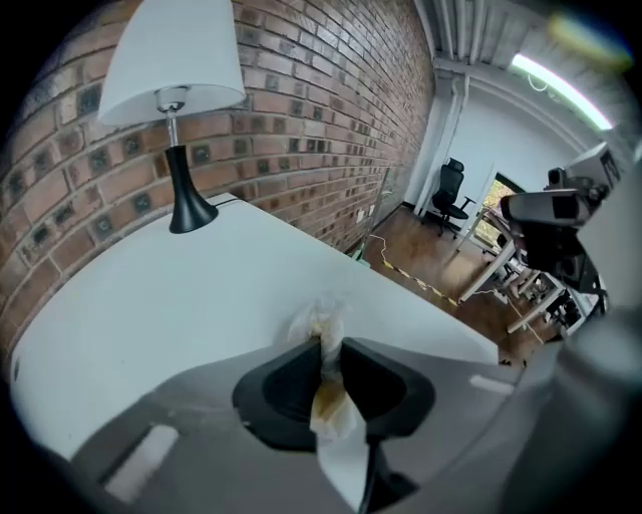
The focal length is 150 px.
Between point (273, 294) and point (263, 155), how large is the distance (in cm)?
42.1

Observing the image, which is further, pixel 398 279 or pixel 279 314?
pixel 398 279

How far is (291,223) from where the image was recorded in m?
0.611

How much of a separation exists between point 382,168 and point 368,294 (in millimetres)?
1316

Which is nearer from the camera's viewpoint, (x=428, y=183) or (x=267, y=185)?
(x=267, y=185)

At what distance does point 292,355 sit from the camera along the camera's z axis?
75 mm

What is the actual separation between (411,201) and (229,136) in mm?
3186

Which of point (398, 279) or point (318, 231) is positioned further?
point (398, 279)

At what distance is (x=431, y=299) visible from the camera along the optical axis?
1136 millimetres

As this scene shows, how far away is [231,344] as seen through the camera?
0.102 m

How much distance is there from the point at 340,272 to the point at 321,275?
0.024m

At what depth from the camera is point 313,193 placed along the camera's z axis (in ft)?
2.038

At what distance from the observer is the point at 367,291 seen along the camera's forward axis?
16.0cm

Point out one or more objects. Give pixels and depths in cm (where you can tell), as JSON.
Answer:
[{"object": "black-stemmed lamp", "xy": [172, 99]}, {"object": "crumpled white tissue", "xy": [323, 326], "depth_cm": 11.2}, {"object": "white table", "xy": [151, 301]}, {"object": "office chair", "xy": [452, 190], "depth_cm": 193.2}, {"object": "brick wall", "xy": [321, 91]}]

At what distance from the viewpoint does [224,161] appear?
29.0 cm

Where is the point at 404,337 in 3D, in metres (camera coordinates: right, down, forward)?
(0.074, 0.071, 0.124)

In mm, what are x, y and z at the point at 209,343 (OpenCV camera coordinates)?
(-96, 67, 98)

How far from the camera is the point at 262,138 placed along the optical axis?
32.9 cm
